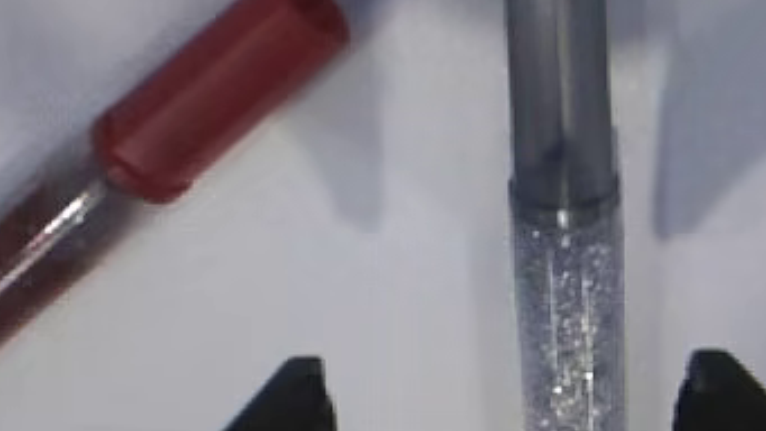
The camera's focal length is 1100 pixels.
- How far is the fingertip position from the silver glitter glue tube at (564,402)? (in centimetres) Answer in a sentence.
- The straight-line distance between the gripper tips and the silver glitter glue tube at (564,402) is 2.9 centimetres.
